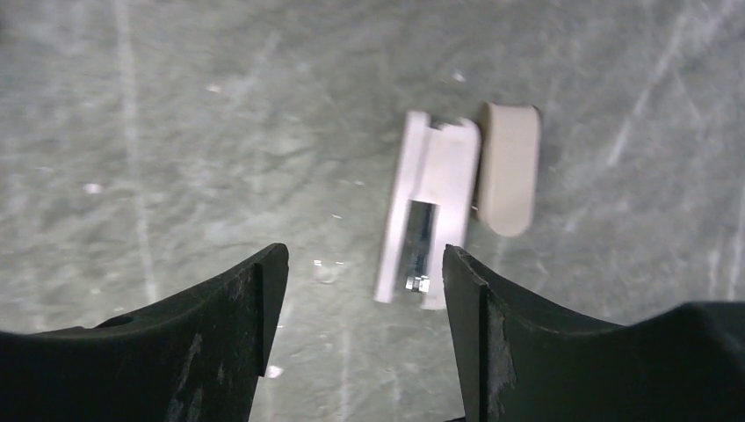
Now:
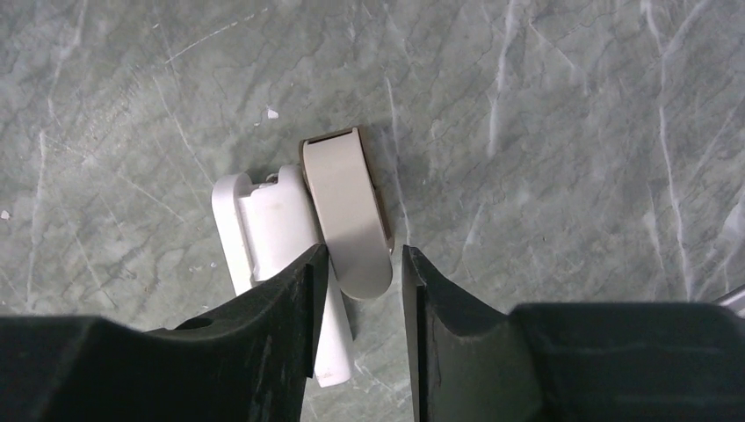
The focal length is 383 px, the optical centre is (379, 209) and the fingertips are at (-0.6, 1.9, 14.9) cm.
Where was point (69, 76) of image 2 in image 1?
out of view
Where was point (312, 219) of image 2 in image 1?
[476, 161]
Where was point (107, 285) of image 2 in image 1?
[265, 172]
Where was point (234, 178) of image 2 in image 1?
[423, 113]
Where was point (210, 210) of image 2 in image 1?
[377, 136]
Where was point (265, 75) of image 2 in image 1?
[467, 46]
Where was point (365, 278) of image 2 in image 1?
[510, 220]
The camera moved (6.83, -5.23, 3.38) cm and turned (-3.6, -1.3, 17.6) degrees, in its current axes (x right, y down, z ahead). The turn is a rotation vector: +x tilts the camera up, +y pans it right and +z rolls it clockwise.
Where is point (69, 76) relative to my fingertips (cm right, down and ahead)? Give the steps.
In image 1: out of view, so can't triangulate
Estimated depth ~ 15.7 cm
Right of the camera ~ -12.9 cm
Down from the camera ~ -5.5 cm
From the fingertips = (right, down, depth) - fingertips = (-12.9, -5.5, 15.7) - (-0.6, 1.9, 14.9) = (-12.3, -7.4, 0.8) cm
Between the fingers? no
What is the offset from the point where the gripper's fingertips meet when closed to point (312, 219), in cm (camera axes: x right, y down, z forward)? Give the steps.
In image 1: (476, 161)
Lens distortion: small
With the camera's turn undone = (476, 161) rotated by (3.6, 1.3, -17.6) degrees = (463, 107)
Shift in x = 463 - 312 = 151 px
Pixels from centre = 463 - 379 = 84 px
Depth = (focal length * move right - pixels from centre * move ahead) / shift = (383 * 6.83 - 84 * 3.38) / 151 = (2615.89 - 283.92) / 151 = 2331.97 / 151 = 15.4 cm
Right of the camera = (x - centre x) * depth / focal length = (312 - 379) * 15.4 / 383 = -2.7 cm
Down from the camera = (y - centre y) * depth / focal length = (219 - 209) * 15.4 / 383 = 0.4 cm
From the fingertips = (right, down, depth) - fingertips = (-2.7, 0.4, 15.4) - (-0.6, 1.9, 14.9) = (-2.1, -1.5, 0.5) cm
Between the fingers? maybe
